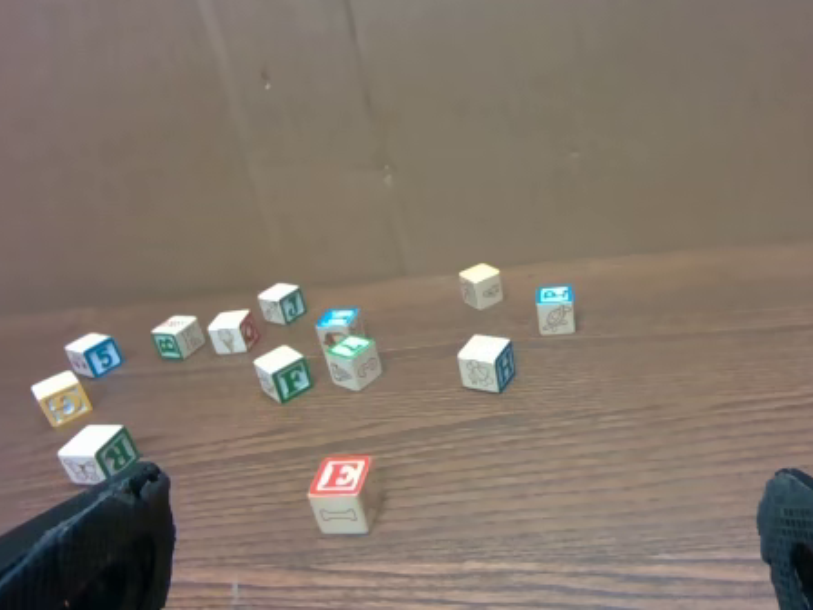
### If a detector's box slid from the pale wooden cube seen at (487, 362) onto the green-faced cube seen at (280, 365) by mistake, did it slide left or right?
left

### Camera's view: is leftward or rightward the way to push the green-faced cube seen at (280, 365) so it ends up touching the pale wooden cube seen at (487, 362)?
rightward

